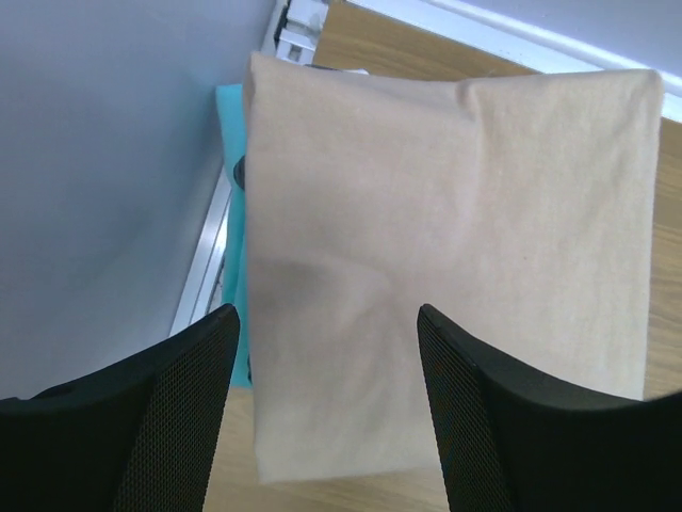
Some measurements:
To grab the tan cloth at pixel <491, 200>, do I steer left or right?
right

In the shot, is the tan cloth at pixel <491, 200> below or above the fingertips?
above

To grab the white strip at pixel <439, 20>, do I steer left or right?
right

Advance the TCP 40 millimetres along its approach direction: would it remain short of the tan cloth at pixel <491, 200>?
yes

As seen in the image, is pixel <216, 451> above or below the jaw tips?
below

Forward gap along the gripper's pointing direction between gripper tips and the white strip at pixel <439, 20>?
about 0.272 metres

